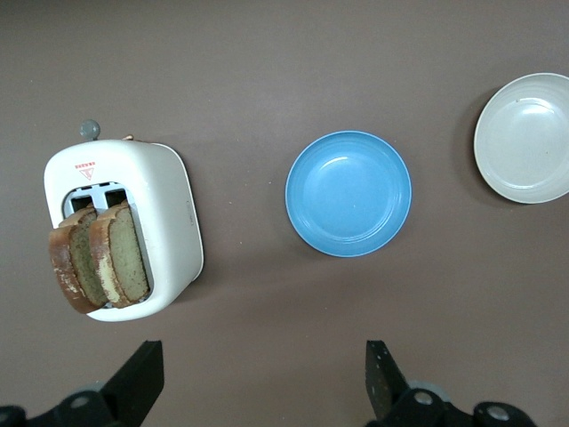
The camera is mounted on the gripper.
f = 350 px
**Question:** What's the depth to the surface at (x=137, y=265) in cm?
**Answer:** 40.0 cm.

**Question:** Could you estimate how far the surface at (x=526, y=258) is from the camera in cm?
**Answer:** 58.0 cm.

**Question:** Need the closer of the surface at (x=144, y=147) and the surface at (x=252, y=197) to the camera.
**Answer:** The surface at (x=144, y=147).

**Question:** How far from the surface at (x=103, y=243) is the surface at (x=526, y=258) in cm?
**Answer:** 63.8 cm.

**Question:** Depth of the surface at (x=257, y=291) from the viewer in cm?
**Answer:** 58.9 cm.

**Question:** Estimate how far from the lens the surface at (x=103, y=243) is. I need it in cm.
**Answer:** 34.2 cm.

